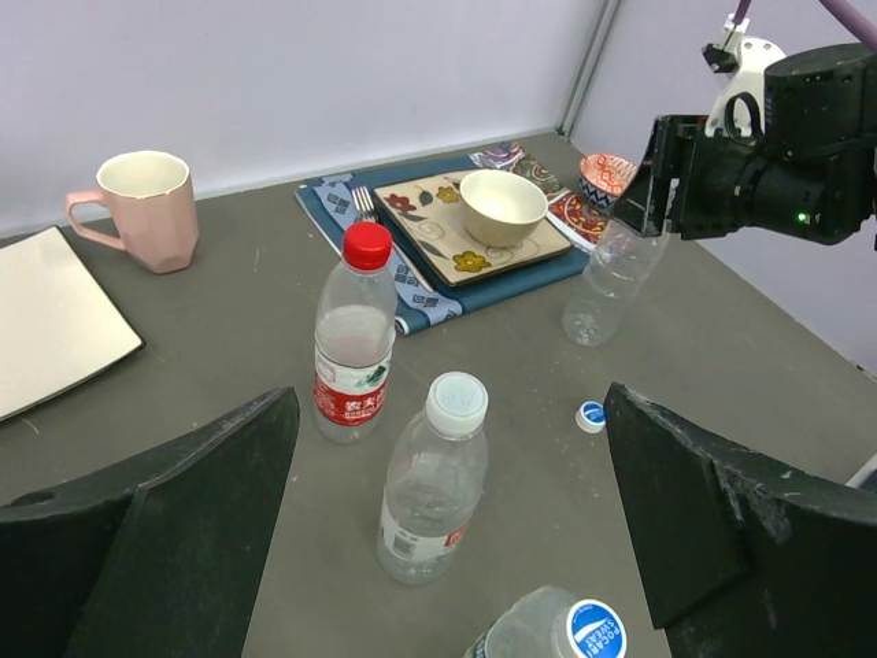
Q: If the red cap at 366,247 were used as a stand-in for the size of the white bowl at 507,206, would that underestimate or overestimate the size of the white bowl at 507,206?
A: Underestimate.
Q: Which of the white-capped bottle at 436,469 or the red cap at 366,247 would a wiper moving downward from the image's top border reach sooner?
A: The red cap.
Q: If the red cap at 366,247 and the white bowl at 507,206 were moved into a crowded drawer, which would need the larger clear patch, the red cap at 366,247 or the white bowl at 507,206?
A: The white bowl.
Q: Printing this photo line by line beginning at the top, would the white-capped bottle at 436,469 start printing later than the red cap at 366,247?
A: Yes.
